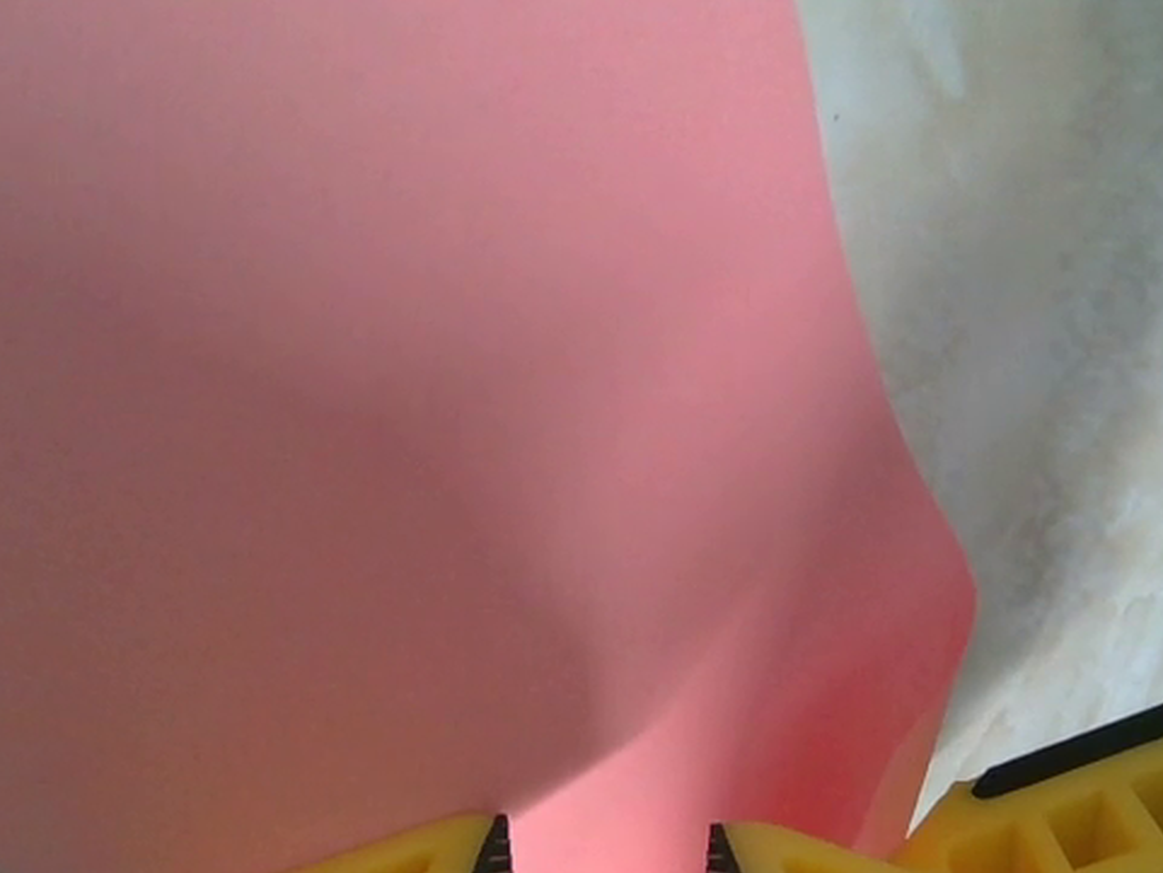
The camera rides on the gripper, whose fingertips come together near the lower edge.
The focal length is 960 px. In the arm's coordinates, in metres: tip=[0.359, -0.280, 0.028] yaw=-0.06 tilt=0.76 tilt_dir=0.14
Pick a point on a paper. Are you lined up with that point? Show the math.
Paper: at (330, 412)
Going straight down, the gripper lands at: (544, 818)
Gap right in the image: about -0.021 m
Gap up in the image: about 0.047 m
Image right, in the arm's axes = (cos(yaw), sin(yaw)) = (cos(-0.06), sin(-0.06)) = (0.998, -0.060)
Image up, in the arm's axes = (-sin(yaw), cos(yaw)) = (0.060, 0.998)
Move = gap right * image right + gap up * image up = -0.021 * (0.998, -0.060) + 0.047 * (0.060, 0.998) = (-0.018, 0.048) m
New position = tip + move = (0.359, -0.280) + (-0.018, 0.048) = (0.341, -0.232) m
Length of the move = sqrt((-0.018)^2 + 0.048^2) = 0.051 m
Lined up (within 0.02 m)? 0.051 >= 0.02, so no
